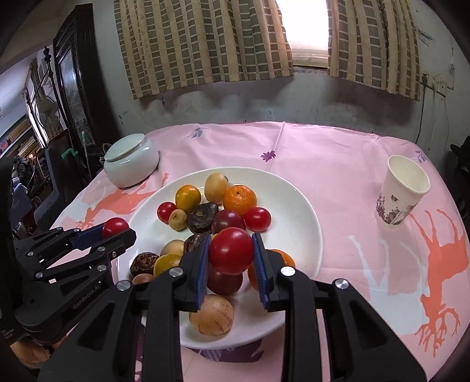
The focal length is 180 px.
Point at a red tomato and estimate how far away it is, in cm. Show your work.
Position in the image: (231, 249)
Endpoints: (215, 268), (249, 234)
Span in pixels = √((249 − 215)² + (268 − 234)²) = 48 px
True span ≈ 3.0 cm
Depth = focal length × true span / span in pixels = 180 × 3.0 / 48 = 11.2 cm
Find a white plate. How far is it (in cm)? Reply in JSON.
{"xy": [294, 231], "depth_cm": 20.8}
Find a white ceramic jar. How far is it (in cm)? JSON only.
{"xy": [131, 159], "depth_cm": 32.7}
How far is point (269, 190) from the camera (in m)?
0.25
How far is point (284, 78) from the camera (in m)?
0.69
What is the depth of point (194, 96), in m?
0.89
